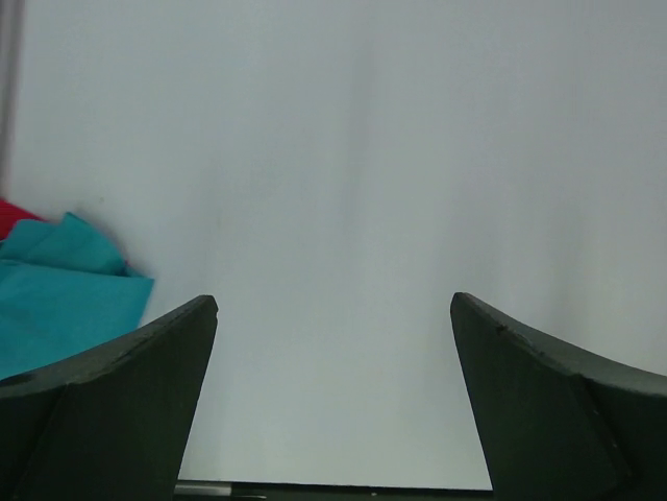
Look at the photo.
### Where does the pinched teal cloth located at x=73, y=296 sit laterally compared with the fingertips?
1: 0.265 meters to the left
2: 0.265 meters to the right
1: 0.265 meters to the left

